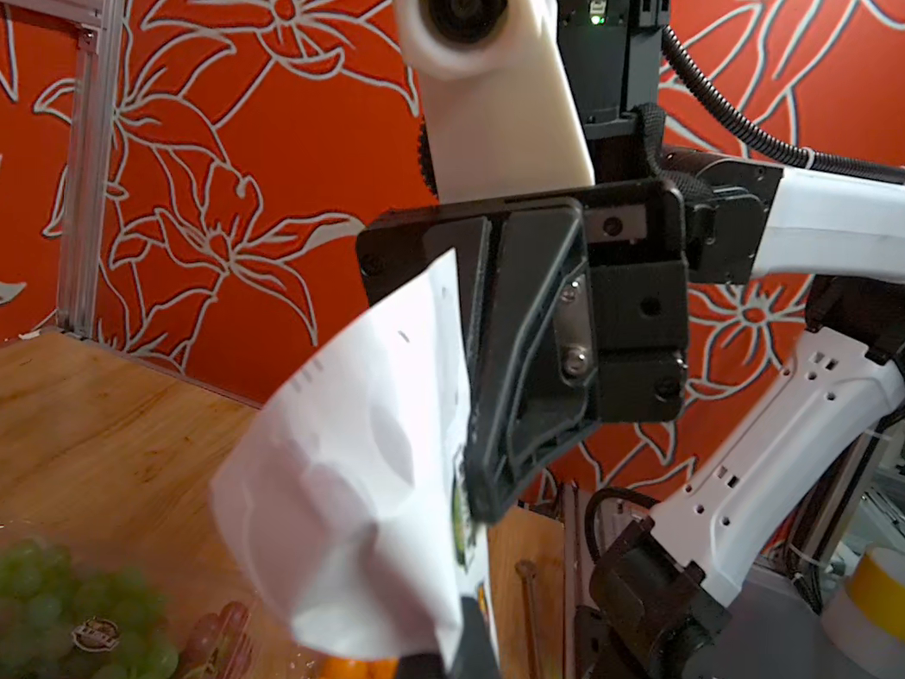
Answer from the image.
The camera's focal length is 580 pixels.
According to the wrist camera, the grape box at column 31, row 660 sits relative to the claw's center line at 21.9 cm down.
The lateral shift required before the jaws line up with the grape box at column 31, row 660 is 22.1 cm left.
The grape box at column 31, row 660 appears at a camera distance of 31.5 cm.
